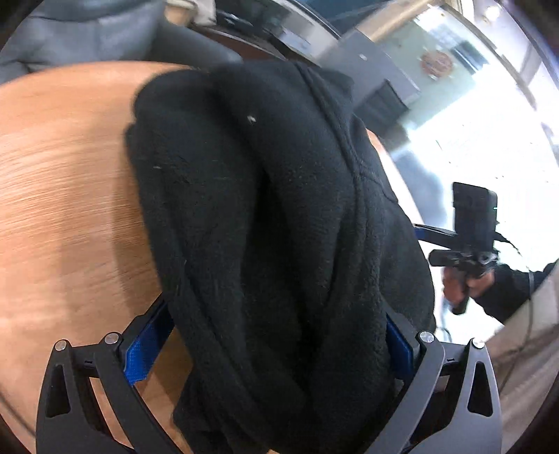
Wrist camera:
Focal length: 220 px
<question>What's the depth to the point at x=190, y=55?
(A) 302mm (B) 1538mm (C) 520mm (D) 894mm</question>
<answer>(C)</answer>
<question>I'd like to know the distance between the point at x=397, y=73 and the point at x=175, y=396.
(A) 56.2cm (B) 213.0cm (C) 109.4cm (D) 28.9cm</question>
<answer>(B)</answer>
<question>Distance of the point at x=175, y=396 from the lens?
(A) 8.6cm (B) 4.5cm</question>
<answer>(A)</answer>
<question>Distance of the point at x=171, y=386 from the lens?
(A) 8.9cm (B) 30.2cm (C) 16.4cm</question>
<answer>(A)</answer>
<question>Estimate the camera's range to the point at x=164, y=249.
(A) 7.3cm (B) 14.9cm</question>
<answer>(A)</answer>
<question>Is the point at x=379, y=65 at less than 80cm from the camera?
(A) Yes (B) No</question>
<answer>(B)</answer>
